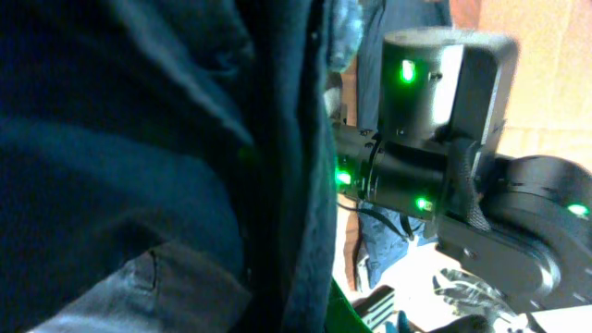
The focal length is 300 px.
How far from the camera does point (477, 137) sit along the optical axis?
0.504 feet

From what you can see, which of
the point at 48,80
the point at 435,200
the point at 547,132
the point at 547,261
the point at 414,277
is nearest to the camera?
the point at 547,261

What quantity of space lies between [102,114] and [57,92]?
2.8 centimetres

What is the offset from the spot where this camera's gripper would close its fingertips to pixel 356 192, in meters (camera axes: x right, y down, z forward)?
(0.042, -0.015, 0.118)

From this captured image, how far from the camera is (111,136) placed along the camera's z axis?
217 mm

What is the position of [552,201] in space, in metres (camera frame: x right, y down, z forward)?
(0.129, 0.017, 0.151)

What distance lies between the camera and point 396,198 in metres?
0.194

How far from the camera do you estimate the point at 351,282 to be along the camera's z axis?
518 mm

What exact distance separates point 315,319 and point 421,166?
0.140 metres

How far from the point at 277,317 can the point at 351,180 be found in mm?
157

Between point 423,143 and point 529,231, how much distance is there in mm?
68

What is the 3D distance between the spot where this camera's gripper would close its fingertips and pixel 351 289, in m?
0.473

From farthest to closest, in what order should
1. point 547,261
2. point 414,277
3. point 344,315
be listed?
point 414,277 → point 547,261 → point 344,315

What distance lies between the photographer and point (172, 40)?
8.71 inches

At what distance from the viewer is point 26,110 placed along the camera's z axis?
193 mm

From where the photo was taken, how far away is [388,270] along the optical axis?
1.836 feet

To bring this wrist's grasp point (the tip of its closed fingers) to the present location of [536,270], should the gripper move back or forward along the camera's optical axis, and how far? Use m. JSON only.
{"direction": "forward", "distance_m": 0.046}

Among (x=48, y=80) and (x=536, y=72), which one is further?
(x=536, y=72)

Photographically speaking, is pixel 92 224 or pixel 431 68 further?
pixel 92 224

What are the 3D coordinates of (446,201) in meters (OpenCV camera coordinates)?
(0.084, 0.019, 0.170)

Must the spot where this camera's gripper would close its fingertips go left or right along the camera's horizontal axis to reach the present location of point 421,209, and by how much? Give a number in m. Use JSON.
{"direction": "right", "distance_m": 0.076}

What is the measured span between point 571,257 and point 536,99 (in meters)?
0.805

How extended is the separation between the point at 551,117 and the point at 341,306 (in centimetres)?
93.7

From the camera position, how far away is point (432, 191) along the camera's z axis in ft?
0.583

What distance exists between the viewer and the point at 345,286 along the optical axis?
50.9cm

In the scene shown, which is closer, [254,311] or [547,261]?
[254,311]

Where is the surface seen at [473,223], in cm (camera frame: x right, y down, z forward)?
(9.2, 3.0, 15.7)
